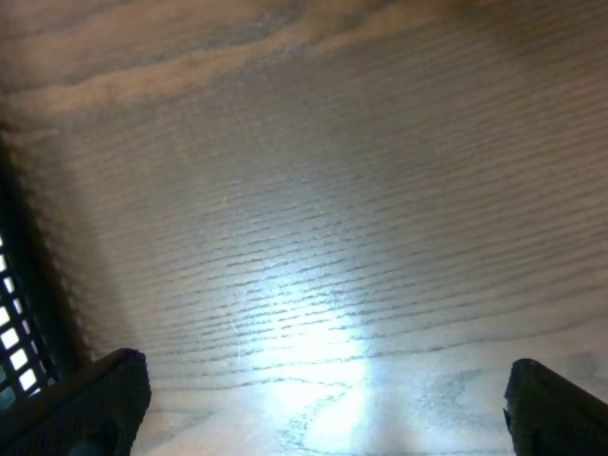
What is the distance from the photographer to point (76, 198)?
0.796 ft

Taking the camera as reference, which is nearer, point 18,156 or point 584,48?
point 584,48

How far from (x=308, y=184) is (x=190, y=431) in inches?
6.97

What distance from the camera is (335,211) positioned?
22.1 centimetres

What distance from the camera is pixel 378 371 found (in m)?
0.242

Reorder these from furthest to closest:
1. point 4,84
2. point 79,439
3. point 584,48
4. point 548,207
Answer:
point 4,84, point 548,207, point 584,48, point 79,439

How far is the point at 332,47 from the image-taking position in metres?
0.200

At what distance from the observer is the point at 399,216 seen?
0.216 meters

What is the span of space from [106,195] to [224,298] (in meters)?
0.085

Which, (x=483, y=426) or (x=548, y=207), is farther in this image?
(x=483, y=426)

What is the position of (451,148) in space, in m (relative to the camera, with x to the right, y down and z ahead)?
(0.070, -0.038, 0.203)

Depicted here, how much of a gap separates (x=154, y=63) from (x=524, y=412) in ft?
0.695

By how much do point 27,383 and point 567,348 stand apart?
28.6 cm

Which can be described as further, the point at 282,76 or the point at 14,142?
the point at 14,142

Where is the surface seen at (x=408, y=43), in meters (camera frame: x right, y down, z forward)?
(0.048, -0.084, 0.194)

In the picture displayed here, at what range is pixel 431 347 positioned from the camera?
23.3 cm

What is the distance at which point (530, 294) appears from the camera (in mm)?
216

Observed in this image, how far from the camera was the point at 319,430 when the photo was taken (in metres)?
0.260

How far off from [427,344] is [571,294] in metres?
0.078

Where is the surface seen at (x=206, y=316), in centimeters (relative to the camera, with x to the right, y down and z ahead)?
(-5.6, 5.1, 25.0)

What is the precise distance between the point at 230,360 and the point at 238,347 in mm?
11

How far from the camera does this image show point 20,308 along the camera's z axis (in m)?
0.236

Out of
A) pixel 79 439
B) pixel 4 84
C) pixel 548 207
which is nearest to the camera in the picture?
pixel 79 439
